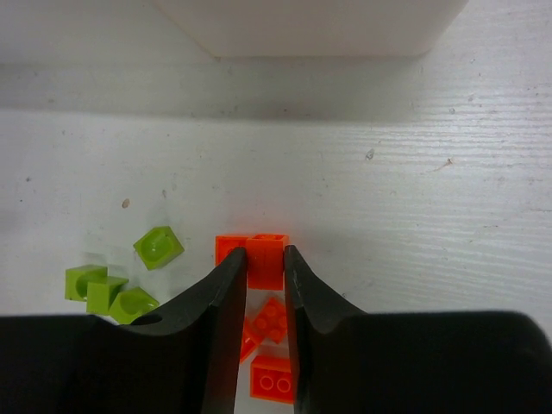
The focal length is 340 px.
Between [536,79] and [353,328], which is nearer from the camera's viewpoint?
[353,328]

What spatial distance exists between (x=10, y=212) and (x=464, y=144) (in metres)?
0.250

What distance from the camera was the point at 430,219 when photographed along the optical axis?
145 mm

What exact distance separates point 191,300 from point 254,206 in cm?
8.2

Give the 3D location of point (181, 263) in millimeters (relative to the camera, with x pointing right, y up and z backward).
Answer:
(-50, -28, -175)

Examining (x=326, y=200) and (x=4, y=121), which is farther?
(x=4, y=121)

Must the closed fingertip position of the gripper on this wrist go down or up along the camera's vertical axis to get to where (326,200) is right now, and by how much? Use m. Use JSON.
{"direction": "up", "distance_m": 0.023}

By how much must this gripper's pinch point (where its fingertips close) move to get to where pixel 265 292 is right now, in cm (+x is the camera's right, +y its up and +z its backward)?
(-0.1, -2.1, -1.5)

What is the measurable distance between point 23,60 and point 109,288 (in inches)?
5.69

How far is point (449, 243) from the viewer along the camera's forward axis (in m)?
0.143

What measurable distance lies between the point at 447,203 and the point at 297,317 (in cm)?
9.9

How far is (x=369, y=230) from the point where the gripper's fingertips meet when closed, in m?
0.047

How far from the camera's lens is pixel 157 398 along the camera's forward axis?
0.152ft

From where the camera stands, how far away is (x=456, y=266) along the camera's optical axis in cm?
14.3

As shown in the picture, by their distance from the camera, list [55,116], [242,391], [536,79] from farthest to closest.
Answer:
[55,116], [242,391], [536,79]

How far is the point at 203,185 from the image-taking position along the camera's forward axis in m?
0.171

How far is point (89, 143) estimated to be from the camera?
0.619ft

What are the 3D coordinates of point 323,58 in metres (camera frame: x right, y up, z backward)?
(0.021, 0.069, -0.155)

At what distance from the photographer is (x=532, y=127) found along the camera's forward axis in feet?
0.441

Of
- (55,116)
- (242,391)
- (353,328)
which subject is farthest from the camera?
(55,116)

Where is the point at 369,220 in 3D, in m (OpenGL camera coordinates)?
(0.041, -0.005, -0.151)

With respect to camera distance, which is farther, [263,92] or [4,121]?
[4,121]

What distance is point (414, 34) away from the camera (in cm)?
12.4

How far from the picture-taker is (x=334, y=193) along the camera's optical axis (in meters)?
0.155

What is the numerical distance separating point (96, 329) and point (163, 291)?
0.154 m

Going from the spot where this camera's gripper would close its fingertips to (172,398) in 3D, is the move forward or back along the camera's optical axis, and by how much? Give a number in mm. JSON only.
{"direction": "back", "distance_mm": 97}

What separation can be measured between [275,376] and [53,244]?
0.147 meters
